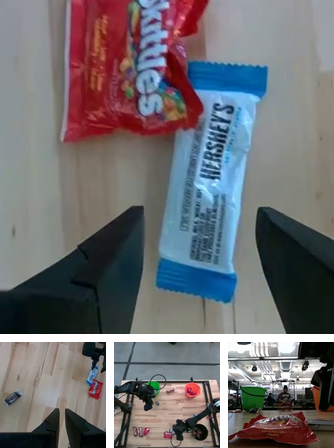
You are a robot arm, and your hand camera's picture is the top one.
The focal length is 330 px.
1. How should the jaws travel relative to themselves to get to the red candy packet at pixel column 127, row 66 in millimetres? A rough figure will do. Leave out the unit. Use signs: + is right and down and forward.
(-32, -49, 45)
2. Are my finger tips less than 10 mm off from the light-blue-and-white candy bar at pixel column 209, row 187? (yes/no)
no
